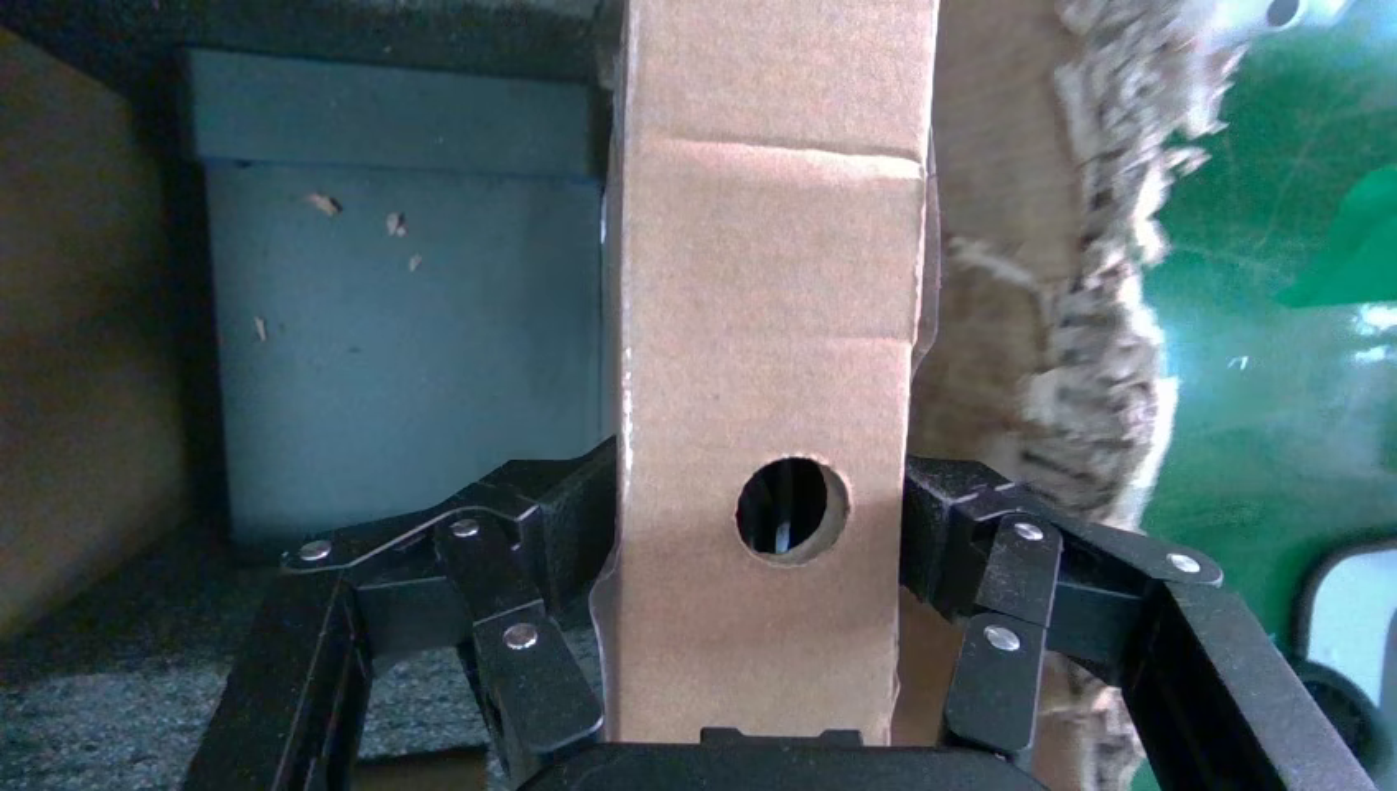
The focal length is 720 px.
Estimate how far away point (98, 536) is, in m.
0.28
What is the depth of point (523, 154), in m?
0.32
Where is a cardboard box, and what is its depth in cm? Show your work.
Location: (773, 91)
Endpoints: (620, 363), (908, 377)
Span in the image = √((908 − 620)² + (377 − 363)²) = 288 px
Actual span ≈ 5.0 cm
Depth = focal length × actual span / span in the image = 720 × 5.0 / 288 = 12.5 cm
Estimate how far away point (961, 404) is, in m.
0.17
